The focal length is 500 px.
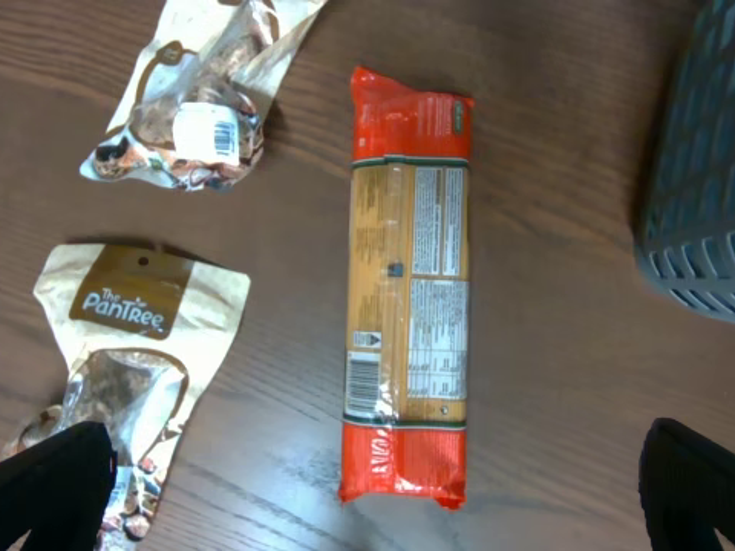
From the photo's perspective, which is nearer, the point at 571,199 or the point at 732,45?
the point at 732,45

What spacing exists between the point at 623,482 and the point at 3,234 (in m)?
0.512

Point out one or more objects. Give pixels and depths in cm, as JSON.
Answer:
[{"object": "crumpled foil pouch", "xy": [199, 92], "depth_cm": 34.0}]

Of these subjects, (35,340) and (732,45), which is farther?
(35,340)

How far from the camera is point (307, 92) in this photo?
388mm

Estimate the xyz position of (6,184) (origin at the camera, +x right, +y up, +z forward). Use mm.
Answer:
(-296, 75, 393)

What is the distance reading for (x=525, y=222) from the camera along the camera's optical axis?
0.374m

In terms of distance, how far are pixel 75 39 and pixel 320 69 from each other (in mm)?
208

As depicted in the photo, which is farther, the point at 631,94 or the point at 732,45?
the point at 631,94

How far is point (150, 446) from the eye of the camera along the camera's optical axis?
35.6 cm

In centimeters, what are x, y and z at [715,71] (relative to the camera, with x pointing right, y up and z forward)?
(19.9, 11.7, 29.0)

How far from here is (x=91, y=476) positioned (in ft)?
0.284

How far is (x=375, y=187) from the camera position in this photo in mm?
352

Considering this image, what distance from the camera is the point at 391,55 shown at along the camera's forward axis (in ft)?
1.273

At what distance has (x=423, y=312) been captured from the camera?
34.0 cm

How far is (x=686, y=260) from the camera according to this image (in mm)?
277

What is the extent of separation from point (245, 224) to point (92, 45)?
0.661ft

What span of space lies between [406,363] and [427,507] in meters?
0.114
